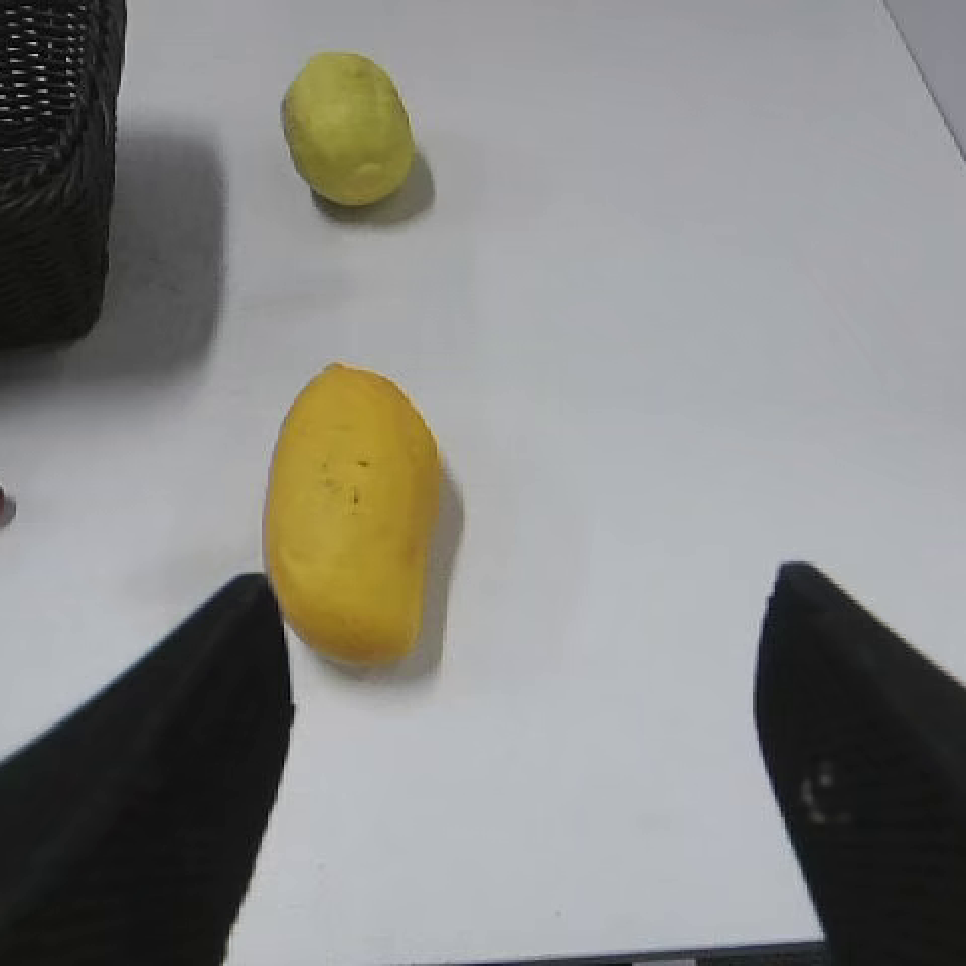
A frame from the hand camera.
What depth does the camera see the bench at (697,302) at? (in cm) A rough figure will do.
It's about 43 cm away.
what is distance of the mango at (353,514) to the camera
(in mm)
Maybe 310 mm.
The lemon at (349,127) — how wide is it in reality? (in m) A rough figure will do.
Roughly 0.06 m.
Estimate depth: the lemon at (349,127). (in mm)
It's about 432 mm away.
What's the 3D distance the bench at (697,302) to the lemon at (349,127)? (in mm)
approx 170 mm
